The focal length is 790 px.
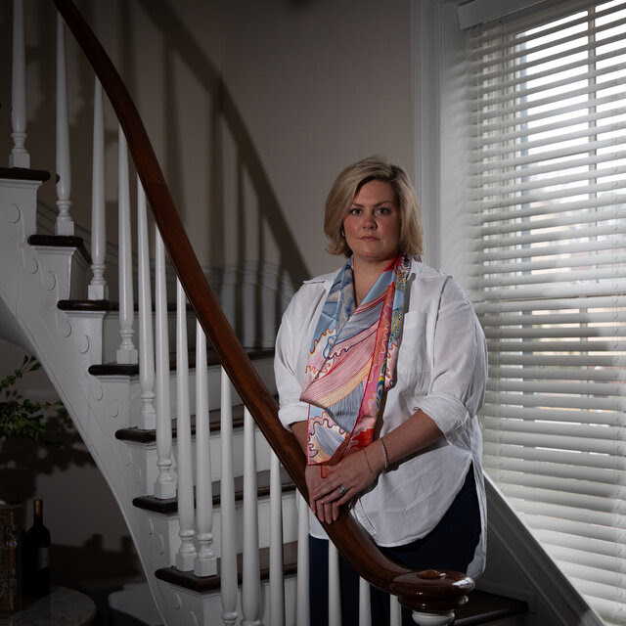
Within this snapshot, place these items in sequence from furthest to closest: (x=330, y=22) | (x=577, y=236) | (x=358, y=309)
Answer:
(x=330, y=22)
(x=577, y=236)
(x=358, y=309)

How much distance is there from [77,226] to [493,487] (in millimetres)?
2087

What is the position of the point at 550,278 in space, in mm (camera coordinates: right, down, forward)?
(788, -115, 2615)

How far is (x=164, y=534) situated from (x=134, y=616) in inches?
55.0

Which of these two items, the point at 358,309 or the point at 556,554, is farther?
the point at 556,554

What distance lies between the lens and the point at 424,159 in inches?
111

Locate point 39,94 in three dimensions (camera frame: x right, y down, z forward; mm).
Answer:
(-1192, -953, 3432)

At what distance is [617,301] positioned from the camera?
244 cm

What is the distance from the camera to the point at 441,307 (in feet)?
5.88

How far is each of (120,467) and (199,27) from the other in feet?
8.20

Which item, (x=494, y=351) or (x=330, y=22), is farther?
(x=330, y=22)

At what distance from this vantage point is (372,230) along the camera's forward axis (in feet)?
6.14

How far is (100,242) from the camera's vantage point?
94.0 inches

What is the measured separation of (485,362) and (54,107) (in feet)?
8.13

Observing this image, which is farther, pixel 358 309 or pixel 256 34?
pixel 256 34

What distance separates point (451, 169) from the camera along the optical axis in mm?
2840

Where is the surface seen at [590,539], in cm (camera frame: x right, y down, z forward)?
(88, 72, 250)

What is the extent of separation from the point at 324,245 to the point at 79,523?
160cm

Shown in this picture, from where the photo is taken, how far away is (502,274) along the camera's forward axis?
2795 mm

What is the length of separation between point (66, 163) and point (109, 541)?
5.85 feet

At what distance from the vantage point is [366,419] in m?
1.72

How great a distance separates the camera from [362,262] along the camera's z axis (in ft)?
6.30

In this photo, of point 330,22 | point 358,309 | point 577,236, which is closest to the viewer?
point 358,309
